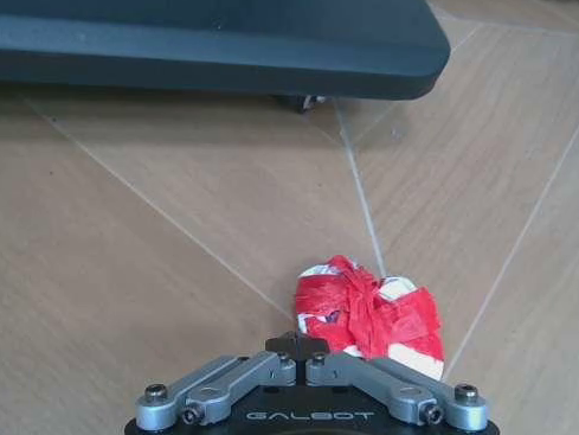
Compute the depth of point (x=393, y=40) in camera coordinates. The range from the camera to point (x=393, y=40) is 29 cm.
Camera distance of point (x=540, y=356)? The picture puts point (x=540, y=356) at a depth of 29 cm.
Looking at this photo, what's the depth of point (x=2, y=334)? Point (x=2, y=334) appears at a camera distance of 22 cm.
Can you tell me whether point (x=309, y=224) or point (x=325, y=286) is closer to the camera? Between point (x=309, y=224) and point (x=325, y=286), the one closer to the camera is point (x=325, y=286).
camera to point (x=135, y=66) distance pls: In camera coordinates, point (x=135, y=66) has a depth of 25 cm.
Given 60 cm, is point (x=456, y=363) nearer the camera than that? yes
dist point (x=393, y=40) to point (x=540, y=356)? The segment joining point (x=393, y=40) and point (x=540, y=356) has a length of 22 cm.
